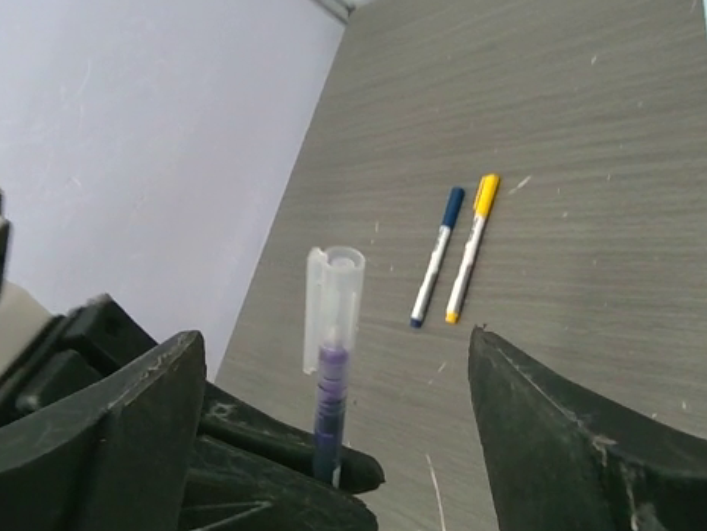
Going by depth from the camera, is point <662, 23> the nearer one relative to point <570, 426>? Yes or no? No
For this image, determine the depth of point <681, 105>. 43.9 cm
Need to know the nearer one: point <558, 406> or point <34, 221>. Point <558, 406>
